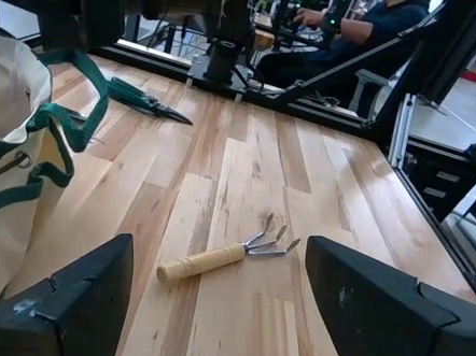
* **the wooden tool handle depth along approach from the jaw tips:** 18.1cm
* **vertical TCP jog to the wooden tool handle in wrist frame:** down: 10.8cm
